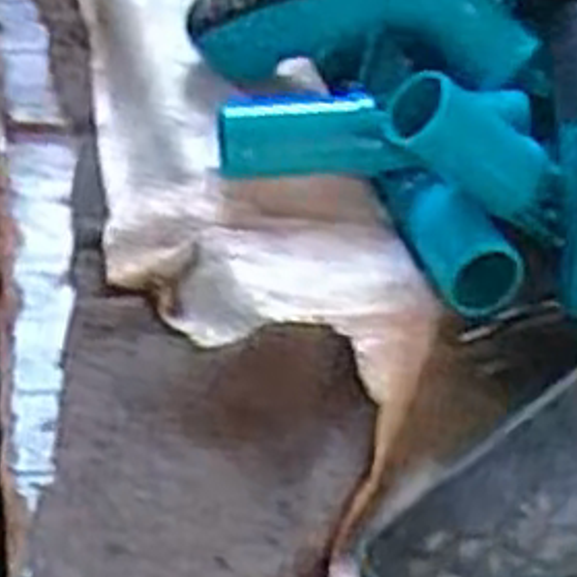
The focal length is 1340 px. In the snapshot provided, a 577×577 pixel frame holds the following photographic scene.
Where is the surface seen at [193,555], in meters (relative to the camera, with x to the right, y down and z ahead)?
(-0.031, 0.087, 0.445)

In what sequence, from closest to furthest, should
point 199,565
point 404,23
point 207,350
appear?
1. point 199,565
2. point 207,350
3. point 404,23

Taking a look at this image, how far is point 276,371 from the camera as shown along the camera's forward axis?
480 mm

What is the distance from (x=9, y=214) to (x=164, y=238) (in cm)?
7.4

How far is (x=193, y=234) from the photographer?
0.499 meters

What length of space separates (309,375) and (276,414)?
0.71 inches

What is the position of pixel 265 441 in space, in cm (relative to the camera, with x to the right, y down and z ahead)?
(-0.8, 5.4, 47.7)

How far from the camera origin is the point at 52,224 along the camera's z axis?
543 mm

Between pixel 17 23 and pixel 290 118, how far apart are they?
0.632 feet

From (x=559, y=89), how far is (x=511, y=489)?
0.549 ft

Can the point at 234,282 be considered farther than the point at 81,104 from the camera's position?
No

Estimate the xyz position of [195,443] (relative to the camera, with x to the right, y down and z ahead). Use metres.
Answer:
(-0.032, 0.054, 0.475)

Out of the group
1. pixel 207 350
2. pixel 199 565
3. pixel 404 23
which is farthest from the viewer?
pixel 404 23

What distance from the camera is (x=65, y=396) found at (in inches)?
19.00

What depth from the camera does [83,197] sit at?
0.552 m

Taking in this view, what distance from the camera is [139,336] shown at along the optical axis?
1.635 feet

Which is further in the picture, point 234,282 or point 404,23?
point 404,23

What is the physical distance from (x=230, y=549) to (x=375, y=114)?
0.545 feet

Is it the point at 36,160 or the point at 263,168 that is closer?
the point at 263,168

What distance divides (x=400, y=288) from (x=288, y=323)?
0.043 m

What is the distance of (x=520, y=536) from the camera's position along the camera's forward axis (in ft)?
1.452

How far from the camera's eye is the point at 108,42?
2.033 ft

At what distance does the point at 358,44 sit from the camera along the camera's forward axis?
0.553 m
